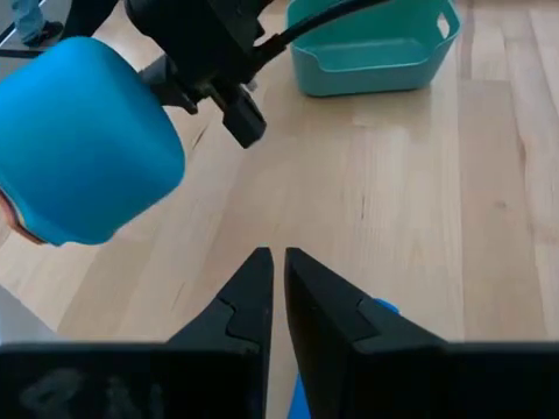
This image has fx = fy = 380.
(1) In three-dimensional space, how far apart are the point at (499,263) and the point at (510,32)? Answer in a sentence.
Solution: The segment joining the point at (499,263) and the point at (510,32) has a length of 29.5cm.
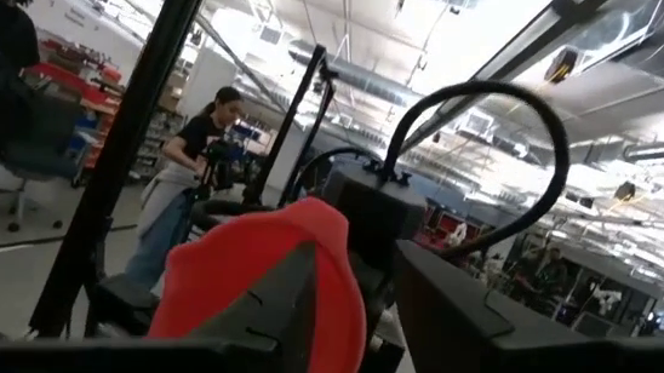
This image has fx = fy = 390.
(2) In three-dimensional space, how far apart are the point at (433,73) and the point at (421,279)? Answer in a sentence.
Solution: The segment joining the point at (433,73) and the point at (421,279) has a length of 447.0cm.
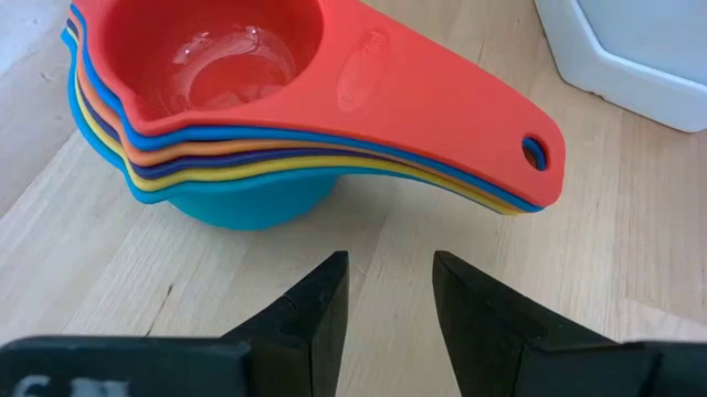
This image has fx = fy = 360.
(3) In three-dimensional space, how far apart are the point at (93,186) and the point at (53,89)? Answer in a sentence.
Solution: The segment joining the point at (93,186) and the point at (53,89) has a length of 5.8cm.
